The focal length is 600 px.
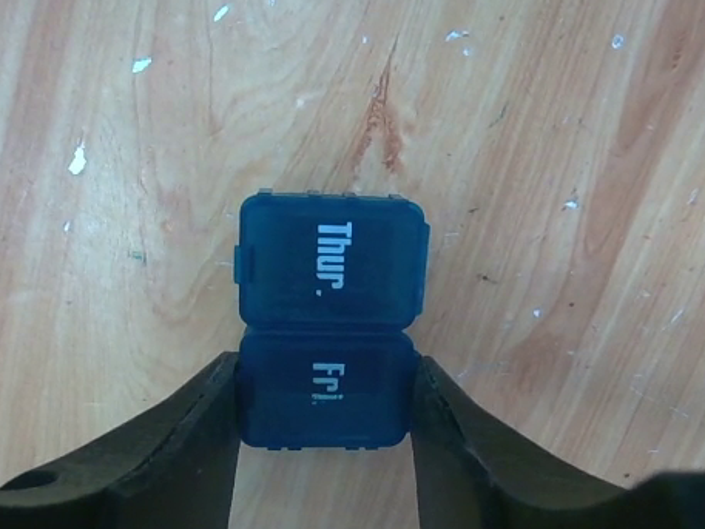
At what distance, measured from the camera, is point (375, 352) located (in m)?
0.132

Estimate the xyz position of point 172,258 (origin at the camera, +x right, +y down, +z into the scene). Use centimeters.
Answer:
(-4.4, -0.1, 14.6)

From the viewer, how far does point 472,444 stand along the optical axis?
0.290ft

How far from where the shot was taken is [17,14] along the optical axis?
13.0 centimetres

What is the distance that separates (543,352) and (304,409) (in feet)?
0.229

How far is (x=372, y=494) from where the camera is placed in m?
0.167

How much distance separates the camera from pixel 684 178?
15.5 centimetres

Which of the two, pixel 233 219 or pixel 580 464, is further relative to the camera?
pixel 580 464

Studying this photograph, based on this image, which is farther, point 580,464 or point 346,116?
point 580,464

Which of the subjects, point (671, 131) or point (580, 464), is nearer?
point (671, 131)

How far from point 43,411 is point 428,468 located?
102 mm

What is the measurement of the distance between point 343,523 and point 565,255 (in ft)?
0.318

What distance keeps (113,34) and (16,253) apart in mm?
56

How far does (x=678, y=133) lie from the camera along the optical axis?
152mm

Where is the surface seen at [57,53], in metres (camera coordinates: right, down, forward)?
(-0.065, -0.046, 0.133)

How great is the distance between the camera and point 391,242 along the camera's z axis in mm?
126

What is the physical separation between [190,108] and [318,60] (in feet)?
0.102

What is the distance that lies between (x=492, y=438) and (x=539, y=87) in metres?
0.091

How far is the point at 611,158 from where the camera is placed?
5.96 inches

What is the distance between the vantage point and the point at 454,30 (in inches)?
5.53

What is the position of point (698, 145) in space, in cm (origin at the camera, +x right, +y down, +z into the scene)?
(8.8, -3.0, 15.3)
